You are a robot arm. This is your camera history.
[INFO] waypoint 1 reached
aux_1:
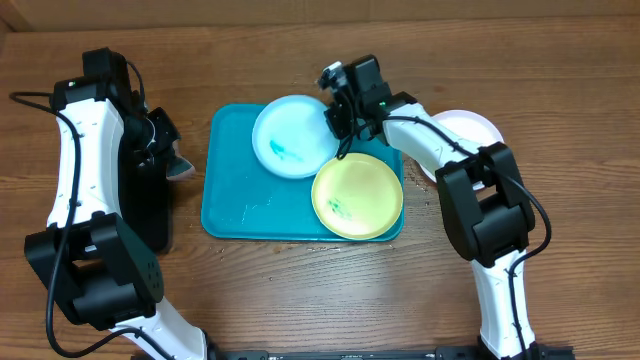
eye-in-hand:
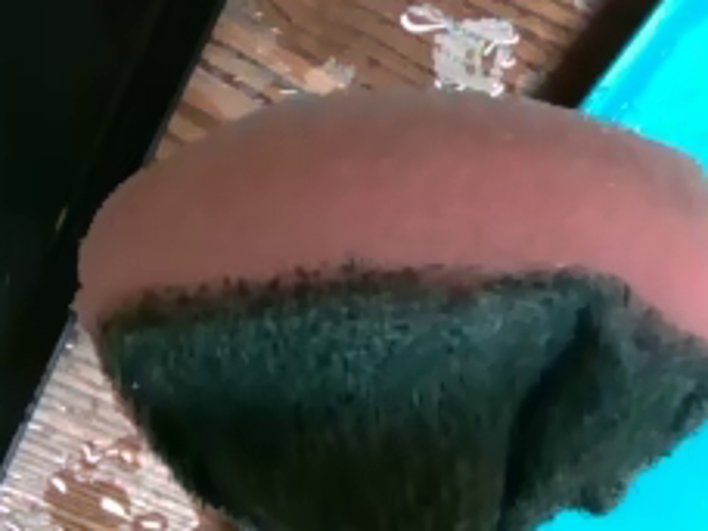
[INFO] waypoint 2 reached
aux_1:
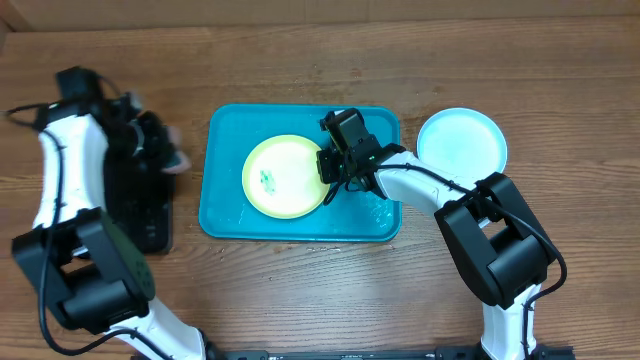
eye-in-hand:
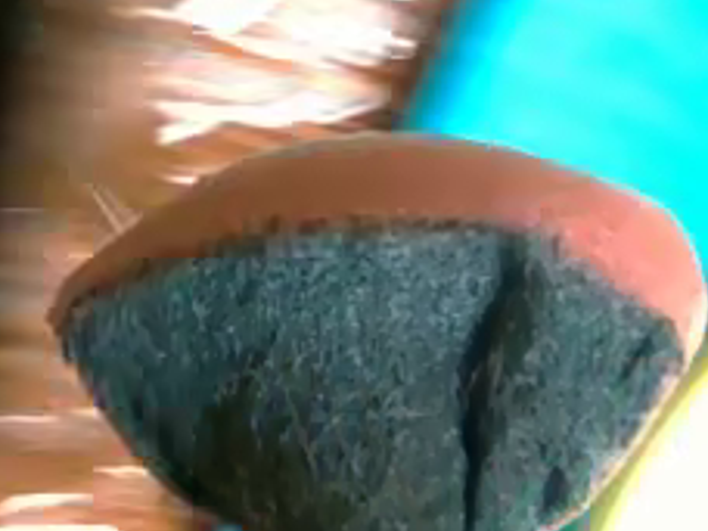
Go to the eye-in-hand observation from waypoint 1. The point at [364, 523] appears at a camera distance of 7.3 cm.
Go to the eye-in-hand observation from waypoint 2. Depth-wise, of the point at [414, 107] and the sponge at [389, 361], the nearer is the sponge at [389, 361].
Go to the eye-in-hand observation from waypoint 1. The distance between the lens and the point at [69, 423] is 22.7 cm.
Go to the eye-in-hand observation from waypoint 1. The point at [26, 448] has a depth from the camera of 22.9 cm.
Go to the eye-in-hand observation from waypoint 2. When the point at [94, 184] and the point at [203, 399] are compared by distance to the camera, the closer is the point at [203, 399].
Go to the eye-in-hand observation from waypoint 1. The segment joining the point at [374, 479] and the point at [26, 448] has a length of 17.5 cm.
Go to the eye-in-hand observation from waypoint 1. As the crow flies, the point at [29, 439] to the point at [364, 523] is 17.3 cm.
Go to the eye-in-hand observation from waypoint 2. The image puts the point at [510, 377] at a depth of 7.2 cm.
